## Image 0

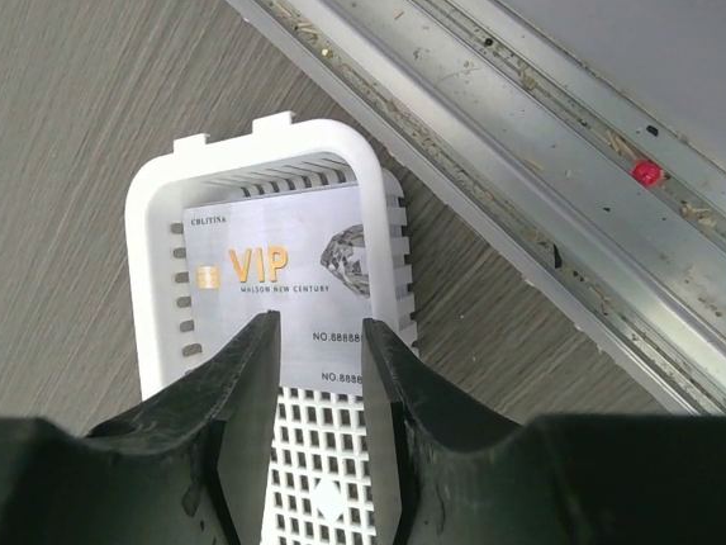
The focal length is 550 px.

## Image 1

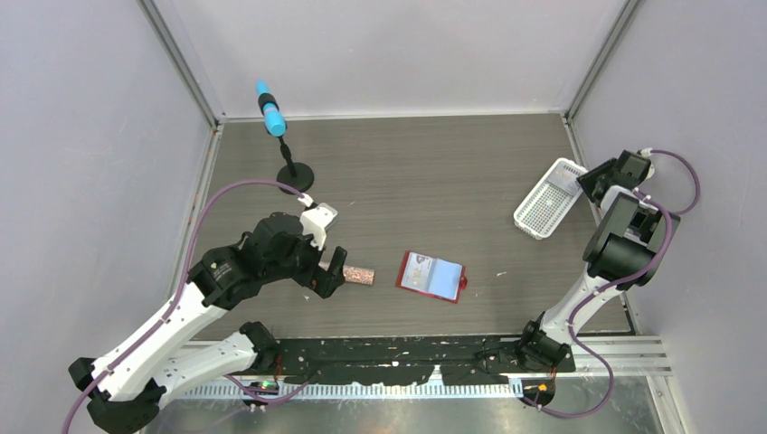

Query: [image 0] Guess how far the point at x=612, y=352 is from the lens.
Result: Around 168 millimeters.
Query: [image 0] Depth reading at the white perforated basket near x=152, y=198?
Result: Around 195 millimeters.
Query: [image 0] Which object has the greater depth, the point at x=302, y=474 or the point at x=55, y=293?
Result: The point at x=55, y=293.
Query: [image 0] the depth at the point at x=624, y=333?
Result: Around 188 millimeters.
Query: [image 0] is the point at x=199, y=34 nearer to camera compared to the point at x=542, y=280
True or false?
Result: False.
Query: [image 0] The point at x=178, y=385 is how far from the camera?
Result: Around 91 millimeters.
